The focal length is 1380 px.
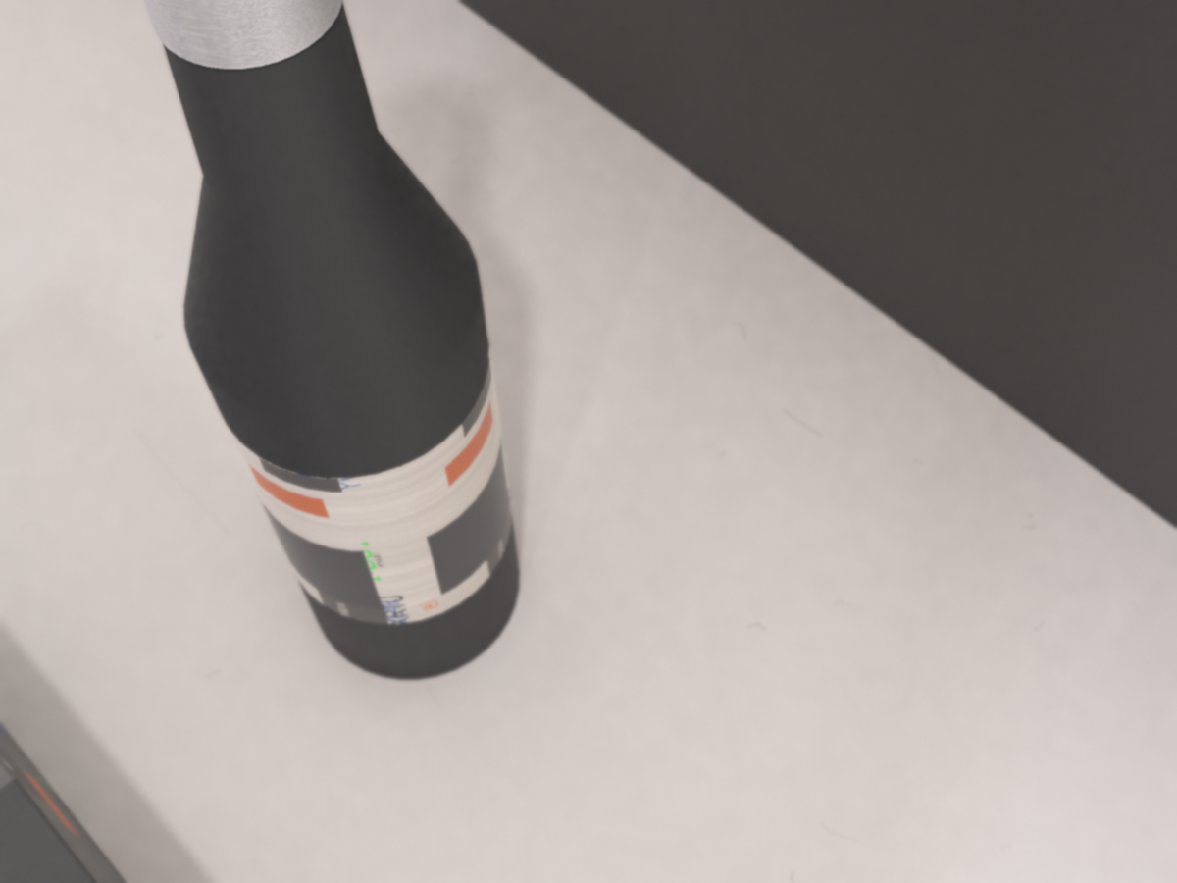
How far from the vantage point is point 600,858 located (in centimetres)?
35.8

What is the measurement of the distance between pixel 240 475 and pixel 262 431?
150 mm

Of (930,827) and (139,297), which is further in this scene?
(139,297)

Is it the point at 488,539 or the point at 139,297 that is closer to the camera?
the point at 488,539

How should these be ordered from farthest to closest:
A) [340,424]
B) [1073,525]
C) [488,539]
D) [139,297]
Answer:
1. [139,297]
2. [1073,525]
3. [488,539]
4. [340,424]

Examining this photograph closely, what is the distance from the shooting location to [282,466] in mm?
285

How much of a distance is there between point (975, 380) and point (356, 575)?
0.688 ft

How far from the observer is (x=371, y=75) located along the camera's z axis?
1.645 feet

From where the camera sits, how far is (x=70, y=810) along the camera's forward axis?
364mm

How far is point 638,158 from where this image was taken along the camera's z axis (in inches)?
18.86

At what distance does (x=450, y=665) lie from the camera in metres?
0.380

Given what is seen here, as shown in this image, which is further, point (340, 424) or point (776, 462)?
point (776, 462)

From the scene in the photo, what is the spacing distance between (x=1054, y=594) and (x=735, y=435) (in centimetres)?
10.3

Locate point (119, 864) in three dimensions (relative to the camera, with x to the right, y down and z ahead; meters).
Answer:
(-0.122, 0.110, 0.359)

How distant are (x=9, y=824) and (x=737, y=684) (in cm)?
18.6

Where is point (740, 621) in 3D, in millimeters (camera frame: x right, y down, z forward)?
(43, 51, 391)

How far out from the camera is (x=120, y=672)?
0.386 m

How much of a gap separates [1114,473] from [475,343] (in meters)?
0.221

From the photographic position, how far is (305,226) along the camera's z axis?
0.779 feet

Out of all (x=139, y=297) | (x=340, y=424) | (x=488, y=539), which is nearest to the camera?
(x=340, y=424)

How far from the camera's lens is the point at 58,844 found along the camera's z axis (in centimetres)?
30.6

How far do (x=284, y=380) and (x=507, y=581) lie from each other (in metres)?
0.130

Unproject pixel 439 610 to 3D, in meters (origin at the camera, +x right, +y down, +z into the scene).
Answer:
(-0.037, 0.043, 0.349)
